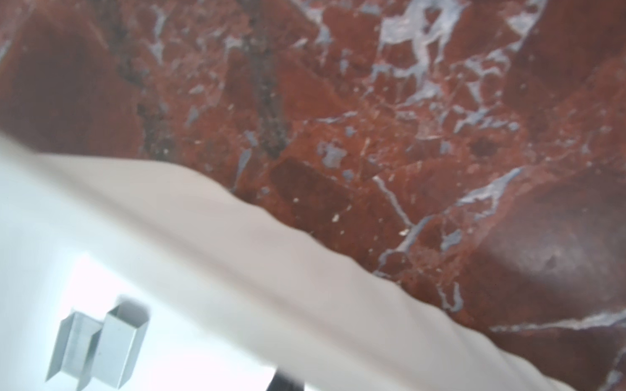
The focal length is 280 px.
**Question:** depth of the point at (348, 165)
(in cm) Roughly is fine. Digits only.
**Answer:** 9

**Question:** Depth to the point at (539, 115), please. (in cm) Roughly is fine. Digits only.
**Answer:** 8

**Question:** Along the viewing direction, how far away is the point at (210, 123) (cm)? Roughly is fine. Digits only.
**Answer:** 10

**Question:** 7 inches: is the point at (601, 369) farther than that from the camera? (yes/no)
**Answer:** No.

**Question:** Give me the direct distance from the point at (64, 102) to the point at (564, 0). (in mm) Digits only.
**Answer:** 166

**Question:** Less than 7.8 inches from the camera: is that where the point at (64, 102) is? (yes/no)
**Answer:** Yes.

